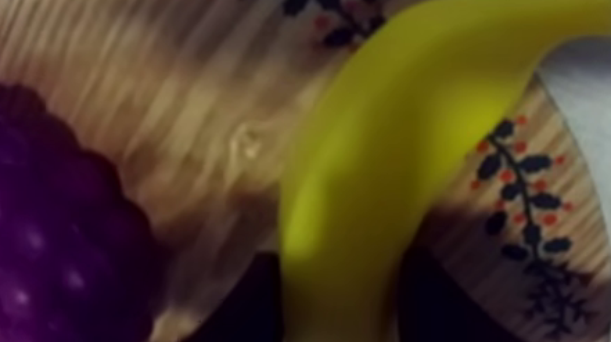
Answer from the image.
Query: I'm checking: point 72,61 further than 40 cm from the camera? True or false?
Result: false
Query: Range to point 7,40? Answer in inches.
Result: 5.8
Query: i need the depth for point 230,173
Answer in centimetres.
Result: 14.8
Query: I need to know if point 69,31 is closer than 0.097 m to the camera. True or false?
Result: false
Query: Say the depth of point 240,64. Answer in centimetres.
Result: 13.5
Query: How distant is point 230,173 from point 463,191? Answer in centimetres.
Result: 6.3
